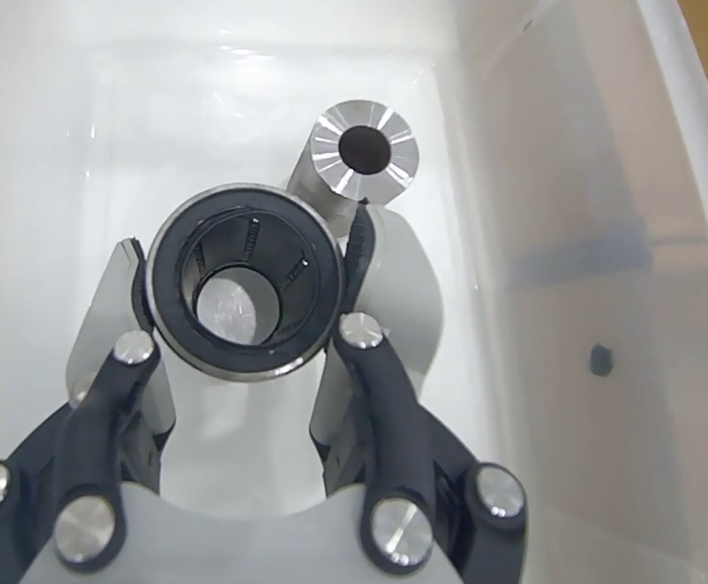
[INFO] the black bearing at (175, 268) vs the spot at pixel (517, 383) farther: The spot at pixel (517, 383)
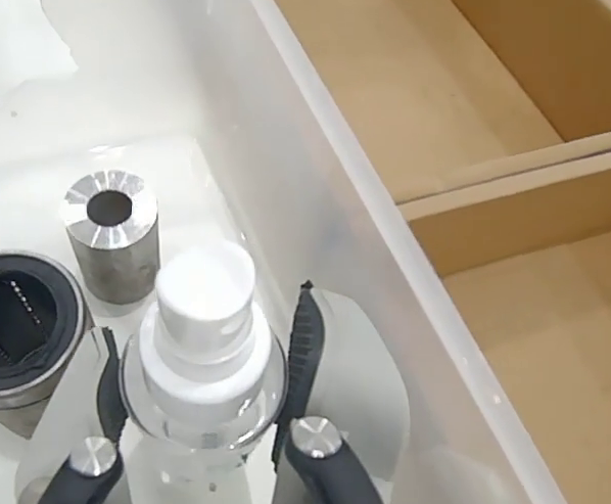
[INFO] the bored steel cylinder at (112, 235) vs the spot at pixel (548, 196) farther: The spot at pixel (548, 196)
